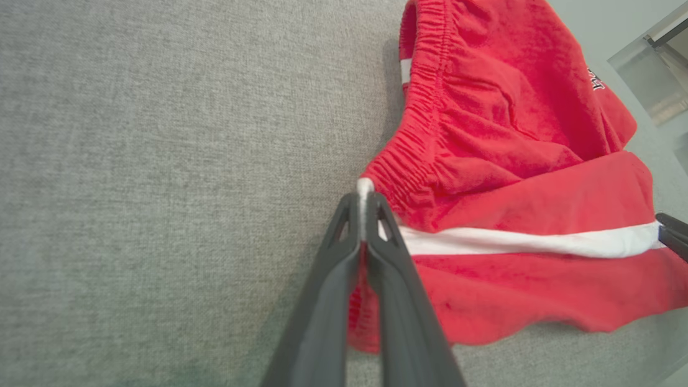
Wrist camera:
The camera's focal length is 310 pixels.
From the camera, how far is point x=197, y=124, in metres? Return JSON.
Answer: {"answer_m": 0.123}
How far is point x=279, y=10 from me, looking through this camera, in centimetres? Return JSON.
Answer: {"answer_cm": 16.6}
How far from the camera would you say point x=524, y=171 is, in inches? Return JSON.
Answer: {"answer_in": 6.3}
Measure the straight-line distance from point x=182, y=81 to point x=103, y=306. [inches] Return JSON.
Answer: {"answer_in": 3.5}
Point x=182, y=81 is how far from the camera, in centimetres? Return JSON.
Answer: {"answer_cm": 12.7}
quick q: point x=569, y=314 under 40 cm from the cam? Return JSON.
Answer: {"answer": true}
